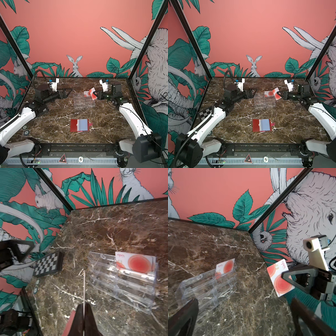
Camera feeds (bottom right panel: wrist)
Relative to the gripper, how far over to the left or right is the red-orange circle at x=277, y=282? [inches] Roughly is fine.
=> right: 4 inches
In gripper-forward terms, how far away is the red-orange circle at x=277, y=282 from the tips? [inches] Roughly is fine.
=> 5 inches
